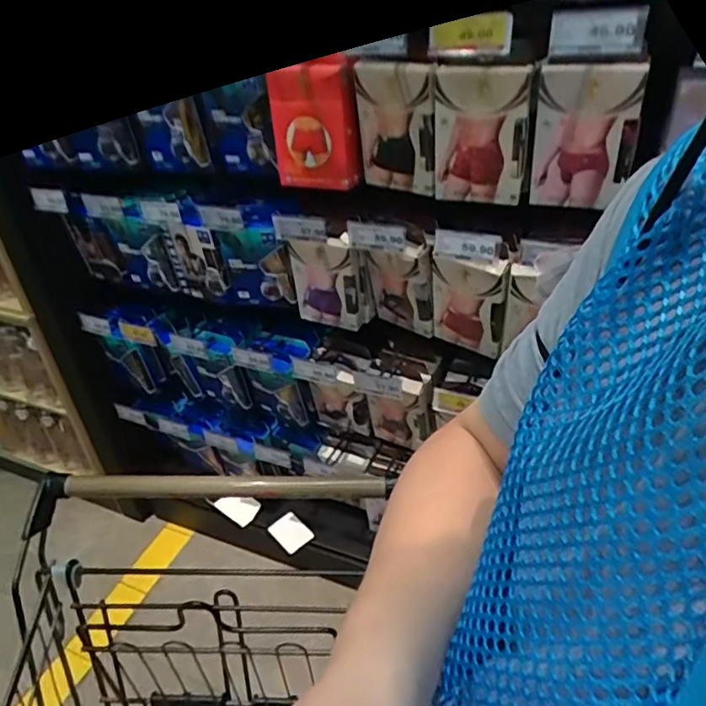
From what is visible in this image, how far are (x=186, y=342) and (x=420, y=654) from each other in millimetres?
992

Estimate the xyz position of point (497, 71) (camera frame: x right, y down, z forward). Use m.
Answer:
(0.197, -0.385, 0.775)

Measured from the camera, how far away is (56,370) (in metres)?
1.298

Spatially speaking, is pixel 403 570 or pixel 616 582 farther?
pixel 403 570

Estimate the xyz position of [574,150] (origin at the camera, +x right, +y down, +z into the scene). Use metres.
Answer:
(0.312, -0.284, 0.798)

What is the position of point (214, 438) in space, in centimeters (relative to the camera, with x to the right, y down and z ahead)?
(-32.4, 20.0, 133.0)

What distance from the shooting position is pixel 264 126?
1.054 meters

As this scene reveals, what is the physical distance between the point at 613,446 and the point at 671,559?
0.043m

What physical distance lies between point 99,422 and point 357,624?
47.36 inches

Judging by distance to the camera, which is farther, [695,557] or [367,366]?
[367,366]

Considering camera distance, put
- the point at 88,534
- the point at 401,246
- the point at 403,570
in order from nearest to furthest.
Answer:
the point at 403,570 → the point at 401,246 → the point at 88,534

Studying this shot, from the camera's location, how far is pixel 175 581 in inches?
56.33

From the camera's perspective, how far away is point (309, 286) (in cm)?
106.5

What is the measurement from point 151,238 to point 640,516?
105.0cm

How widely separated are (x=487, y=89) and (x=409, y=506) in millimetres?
649

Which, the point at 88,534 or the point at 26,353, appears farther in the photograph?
the point at 88,534

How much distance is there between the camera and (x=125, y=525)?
5.098ft

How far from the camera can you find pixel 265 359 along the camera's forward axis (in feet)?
3.740

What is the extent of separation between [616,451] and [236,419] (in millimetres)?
1183

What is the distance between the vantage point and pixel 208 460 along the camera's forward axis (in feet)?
4.658

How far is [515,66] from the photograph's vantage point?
778 millimetres

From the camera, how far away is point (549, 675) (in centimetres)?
22.3

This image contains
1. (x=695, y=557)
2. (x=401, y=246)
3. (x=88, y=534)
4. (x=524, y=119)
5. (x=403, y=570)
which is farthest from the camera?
(x=88, y=534)
